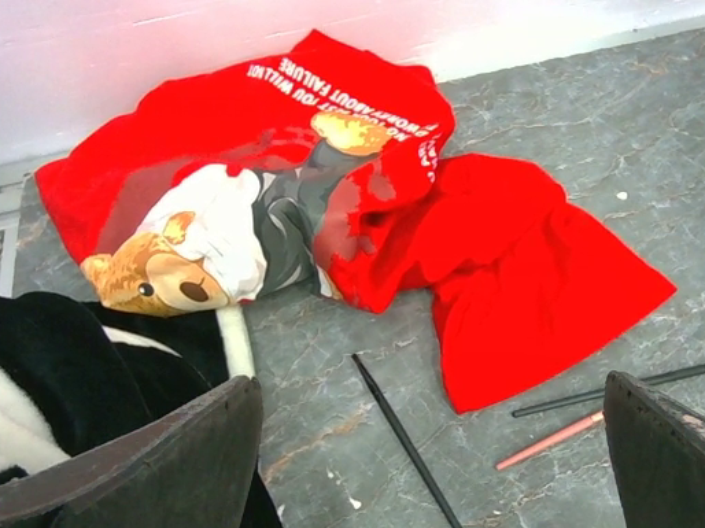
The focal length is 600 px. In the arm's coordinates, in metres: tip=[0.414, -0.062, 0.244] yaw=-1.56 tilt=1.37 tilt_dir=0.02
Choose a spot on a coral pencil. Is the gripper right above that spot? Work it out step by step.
Coral pencil: at (504, 464)
Where the gripper would land: (469, 525)
Gap right in the image ≈ 0.022 m
Gap up in the image ≈ 0.035 m
Image right, in the arm's axes = (cos(yaw), sin(yaw)) = (cos(-1.56), sin(-1.56)) = (0.011, -1.000)
Image up, in the arm's axes = (-sin(yaw), cos(yaw)) = (1.000, 0.011)
Move = gap right * image right + gap up * image up = 0.022 * (0.011, -1.000) + 0.035 * (1.000, 0.011) = (0.035, -0.022) m
Target = tip + move = (0.414, -0.062) + (0.035, -0.022) = (0.449, -0.084) m
Distance to move = sqrt(0.035^2 + (-0.022)^2) = 0.041 m
Lined up (within 0.02 m)? 0.041 >= 0.02, so no
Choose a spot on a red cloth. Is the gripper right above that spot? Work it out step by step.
Red cloth: at (464, 226)
Where the gripper would land: (469, 525)
Gap right in the image ≈ 0.005 m
Gap up in the image ≈ 0.175 m
Image right, in the arm's axes = (cos(yaw), sin(yaw)) = (cos(-1.56), sin(-1.56)) = (0.011, -1.000)
Image up, in the arm's axes = (-sin(yaw), cos(yaw)) = (1.000, 0.011)
Move = gap right * image right + gap up * image up = 0.005 * (0.011, -1.000) + 0.175 * (1.000, 0.011) = (0.175, -0.003) m
Target = tip + move = (0.414, -0.062) + (0.175, -0.003) = (0.589, -0.065) m
Distance to move = sqrt(0.175^2 + (-0.003)^2) = 0.175 m
Lined up (within 0.02 m)? 0.175 >= 0.02, so no
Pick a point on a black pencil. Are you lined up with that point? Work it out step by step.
Black pencil: at (375, 388)
Where the gripper would land: (469, 525)
Gap right in the image ≈ -0.058 m
Gap up in the image ≈ 0.085 m
Image right, in the arm's axes = (cos(yaw), sin(yaw)) = (cos(-1.56), sin(-1.56)) = (0.011, -1.000)
Image up, in the arm's axes = (-sin(yaw), cos(yaw)) = (1.000, 0.011)
Move = gap right * image right + gap up * image up = -0.058 * (0.011, -1.000) + 0.085 * (1.000, 0.011) = (0.084, 0.059) m
Target = tip + move = (0.414, -0.062) + (0.084, 0.059) = (0.498, -0.003) m
Distance to move = sqrt(0.084^2 + 0.059^2) = 0.103 m
Lined up (within 0.02 m)? 0.103 >= 0.02, so no
